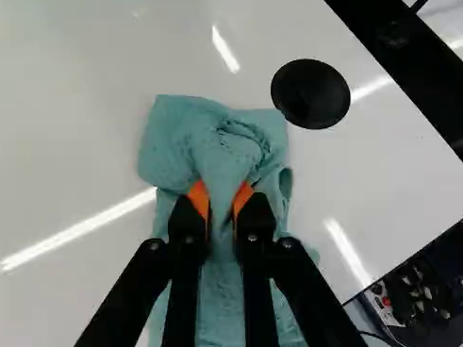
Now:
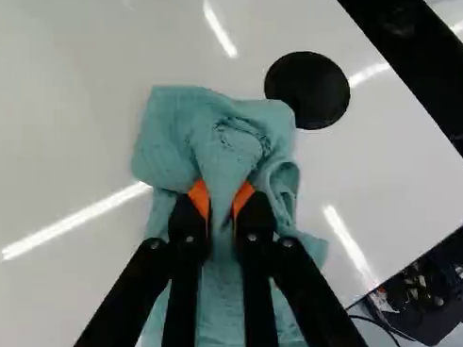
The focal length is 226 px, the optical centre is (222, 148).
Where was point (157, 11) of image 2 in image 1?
[172, 23]
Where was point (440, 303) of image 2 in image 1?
[446, 316]
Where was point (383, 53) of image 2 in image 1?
[380, 62]
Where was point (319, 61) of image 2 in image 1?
[321, 67]
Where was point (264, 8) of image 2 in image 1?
[269, 20]
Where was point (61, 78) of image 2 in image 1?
[83, 81]
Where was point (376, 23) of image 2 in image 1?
[373, 35]
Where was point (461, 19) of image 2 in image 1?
[452, 31]
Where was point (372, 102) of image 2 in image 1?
[371, 105]
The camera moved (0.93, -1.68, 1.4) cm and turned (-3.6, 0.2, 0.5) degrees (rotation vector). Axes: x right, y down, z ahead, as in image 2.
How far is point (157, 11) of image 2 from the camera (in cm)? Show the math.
In image 1: (172, 23)
Lens distortion: small
Without the rotation = (172, 23) rotated by (3.6, -0.2, -0.5) degrees = (168, 4)
Shift in x = 168 - 157 = 11 px
Pixels from centre = 168 - 222 = -54 px
Depth = (focal length × move right - pixels from centre × move ahead) / shift = (226 × 0.93 - (-54) × 1.4) / 11 = (210.18 - (-75.6)) / 11 = 285.78 / 11 = 26.0 cm
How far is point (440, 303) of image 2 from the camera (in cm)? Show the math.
In image 1: (446, 316)
Lens distortion: too large to triangulate
Depth by eye ≈ 69.5 cm
